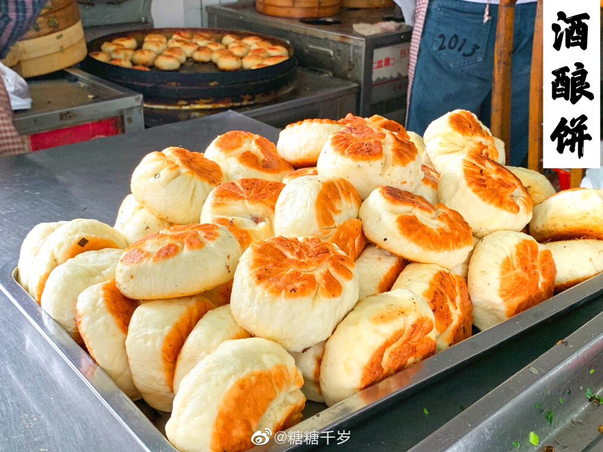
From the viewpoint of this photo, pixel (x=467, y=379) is 4.9 feet away.
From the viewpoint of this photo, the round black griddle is 8.8 feet away.
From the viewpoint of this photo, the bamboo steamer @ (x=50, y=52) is 8.5 feet away.
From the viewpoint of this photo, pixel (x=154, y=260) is 4.7 feet away.
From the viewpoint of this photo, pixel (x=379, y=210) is 4.9 feet away.
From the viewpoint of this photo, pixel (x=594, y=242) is 5.3 feet away.
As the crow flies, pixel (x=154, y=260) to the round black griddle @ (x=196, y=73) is 4.5 feet.
